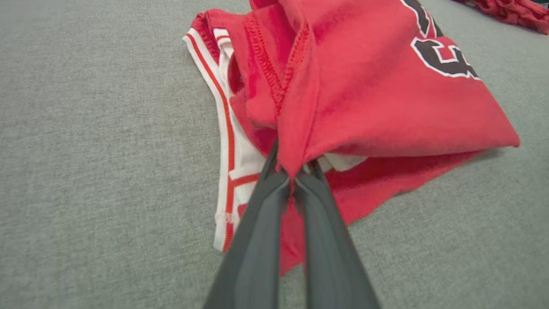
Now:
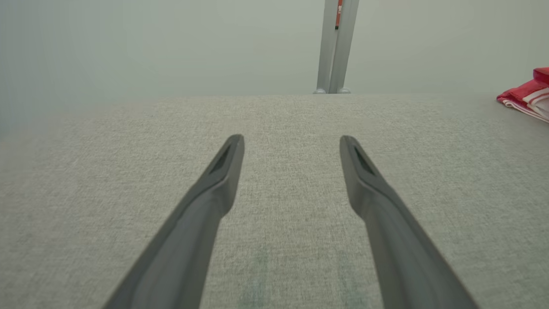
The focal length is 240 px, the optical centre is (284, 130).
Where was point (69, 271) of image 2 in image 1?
out of view
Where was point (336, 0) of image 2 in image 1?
out of view
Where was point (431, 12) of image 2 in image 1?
out of view
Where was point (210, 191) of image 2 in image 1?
on the gripper
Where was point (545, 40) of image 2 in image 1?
out of view
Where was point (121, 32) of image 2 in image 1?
out of view
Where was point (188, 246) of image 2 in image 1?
on the gripper
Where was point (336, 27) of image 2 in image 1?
out of view
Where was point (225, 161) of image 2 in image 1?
on the gripper
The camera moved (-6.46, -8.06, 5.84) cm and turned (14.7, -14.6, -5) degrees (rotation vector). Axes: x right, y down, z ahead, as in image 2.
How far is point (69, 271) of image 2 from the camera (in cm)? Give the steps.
Match in image 1: out of view, so can't triangulate
Depth by eye: about 13.3 cm
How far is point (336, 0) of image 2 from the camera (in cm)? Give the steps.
Match in image 1: out of view, so can't triangulate
Depth by eye: about 54.3 cm
